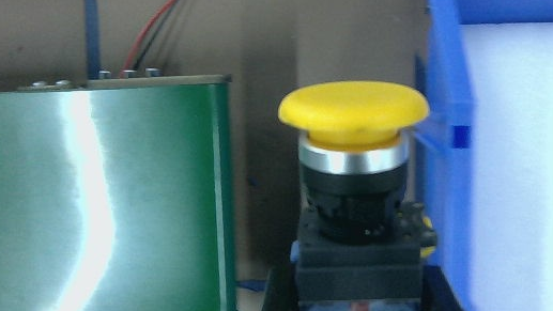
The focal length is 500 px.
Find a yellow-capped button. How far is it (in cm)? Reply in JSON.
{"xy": [346, 115], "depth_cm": 13.2}
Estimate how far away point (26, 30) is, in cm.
36.3
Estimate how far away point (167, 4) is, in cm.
35.6
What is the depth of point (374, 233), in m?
0.139
